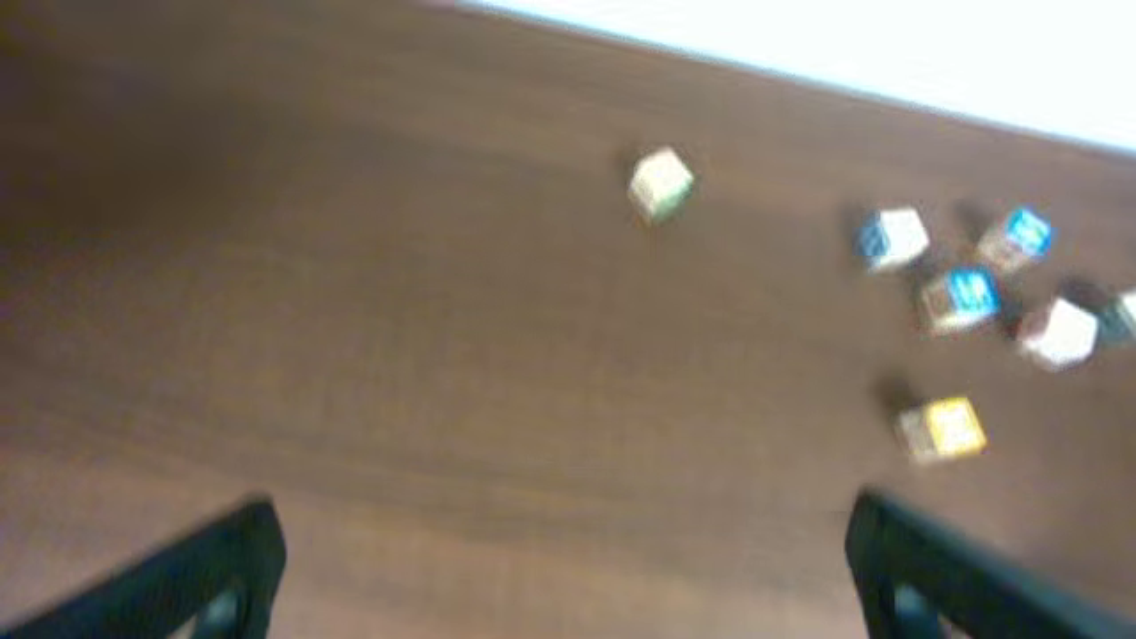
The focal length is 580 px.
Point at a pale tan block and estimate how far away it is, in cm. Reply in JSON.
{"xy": [1064, 332], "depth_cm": 40.6}
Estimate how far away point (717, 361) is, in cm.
39.9
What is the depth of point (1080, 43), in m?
0.441
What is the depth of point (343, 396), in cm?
35.9
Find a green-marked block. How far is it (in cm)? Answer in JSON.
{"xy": [661, 181], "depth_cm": 41.4}
